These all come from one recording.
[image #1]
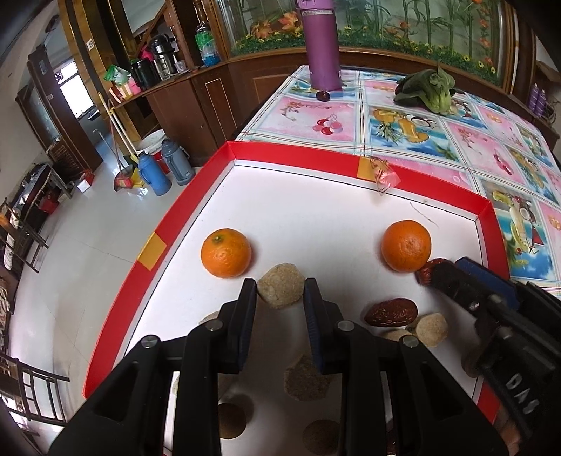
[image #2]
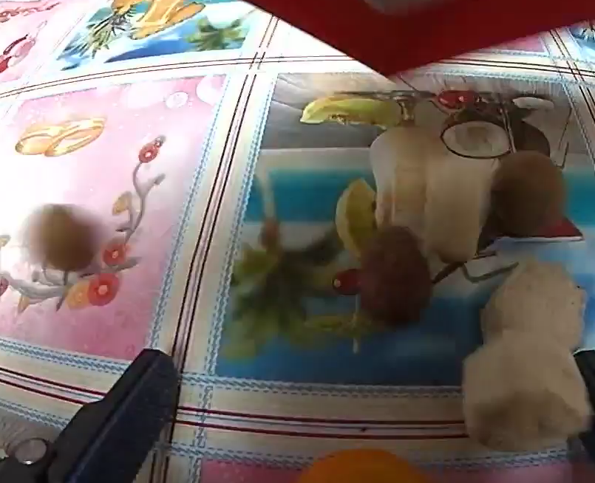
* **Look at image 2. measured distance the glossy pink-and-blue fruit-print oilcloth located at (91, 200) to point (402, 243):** 4 in
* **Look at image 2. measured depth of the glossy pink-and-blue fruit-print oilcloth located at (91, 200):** 6 in
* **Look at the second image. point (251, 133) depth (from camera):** 6 in
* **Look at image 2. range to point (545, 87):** 6 in
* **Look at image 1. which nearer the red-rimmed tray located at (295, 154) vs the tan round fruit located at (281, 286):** The tan round fruit
